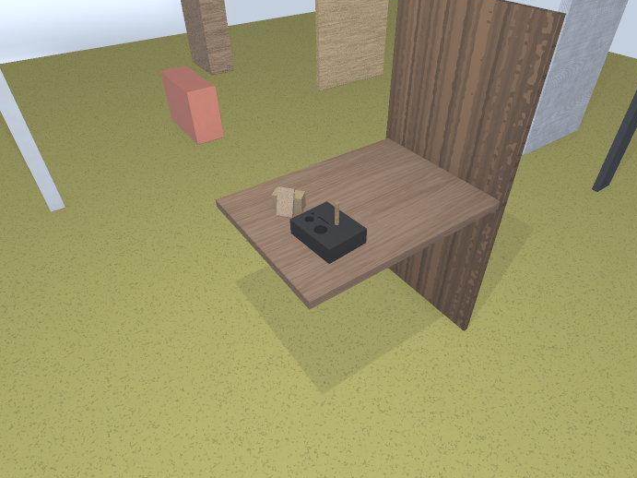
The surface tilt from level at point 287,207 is 68°.
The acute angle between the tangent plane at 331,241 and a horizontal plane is 1°.
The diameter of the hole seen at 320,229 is 3.7 cm.
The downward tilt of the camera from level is 40°.
